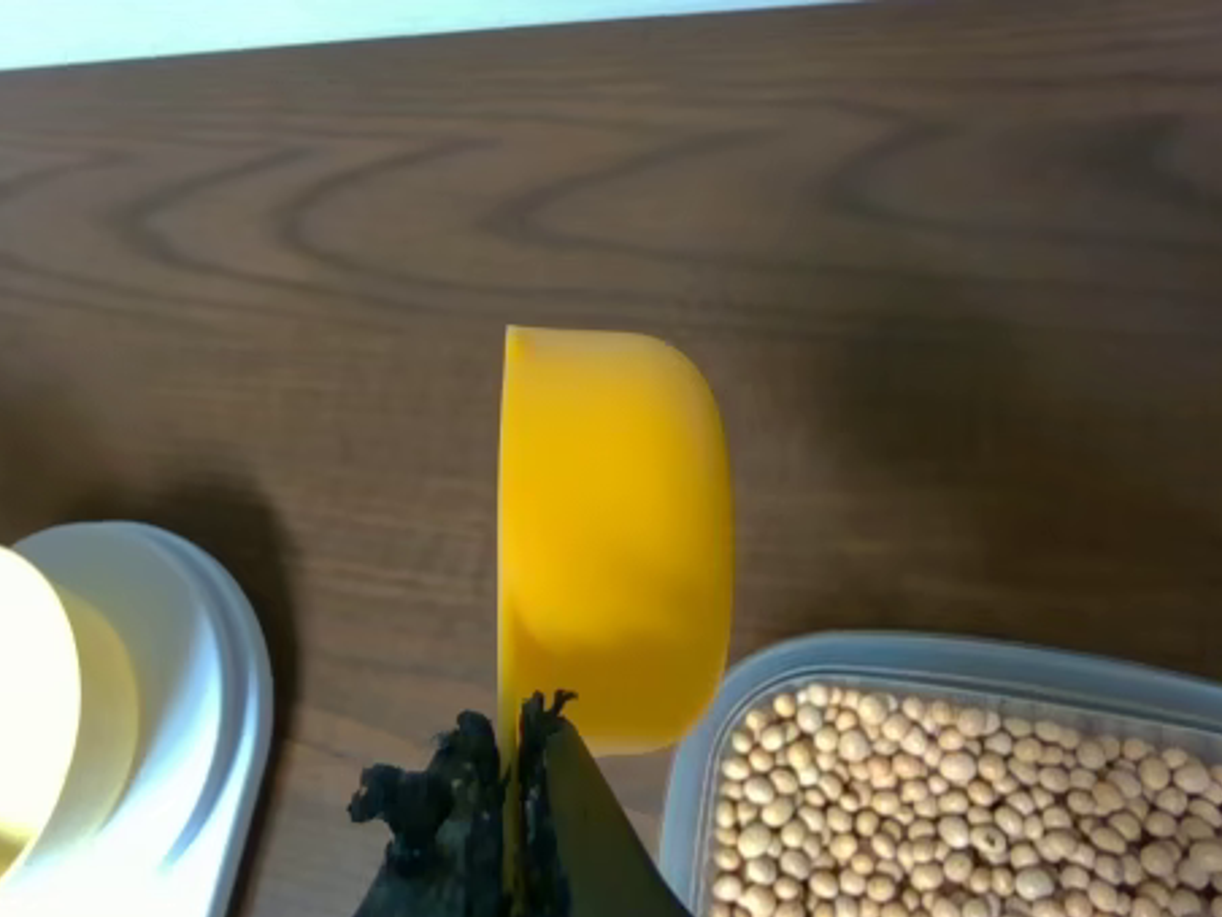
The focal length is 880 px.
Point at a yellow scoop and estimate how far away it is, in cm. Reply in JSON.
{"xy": [615, 485], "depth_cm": 11.1}
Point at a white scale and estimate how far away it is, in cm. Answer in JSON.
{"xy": [123, 910], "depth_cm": 29.6}
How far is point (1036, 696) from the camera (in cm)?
21.2
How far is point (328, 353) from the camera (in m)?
0.376
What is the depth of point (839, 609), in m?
0.287
